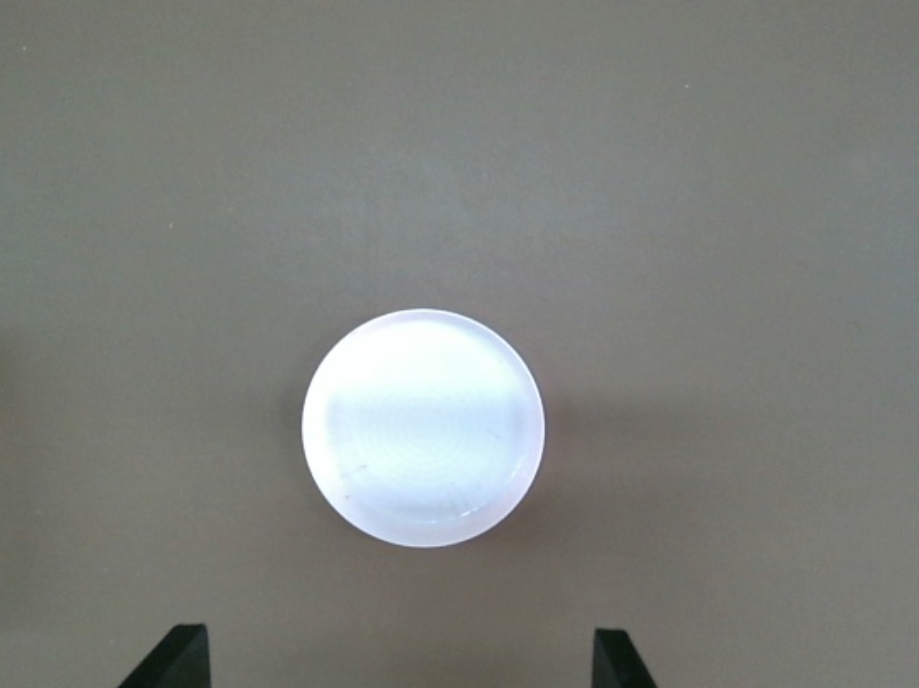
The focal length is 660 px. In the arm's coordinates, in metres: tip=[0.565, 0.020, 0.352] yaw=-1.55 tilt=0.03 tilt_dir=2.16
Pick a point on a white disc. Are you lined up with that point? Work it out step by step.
White disc: pixel (422, 425)
Going straight down, the gripper lands at: (443, 425)
Error right in the image ≈ -0.016 m
Error up in the image ≈ -0.001 m
Image right, in the arm's axes = (cos(yaw), sin(yaw)) = (cos(-1.55), sin(-1.55)) = (0.021, -1.000)
Image up, in the arm's axes = (-sin(yaw), cos(yaw)) = (1.000, 0.021)
Move = error right × image right + error up × image up = -0.016 × (0.021, -1.000) + (-0.001) × (1.000, 0.021) = (-0.001, 0.016) m
Goal = tip + move = (0.565, 0.020) + (-0.001, 0.016) = (0.564, 0.036) m
Distance to move = √((-0.001)² + 0.016²) = 0.016 m
Lined up (within 0.02 m)? 0.016 < 0.02, so yes
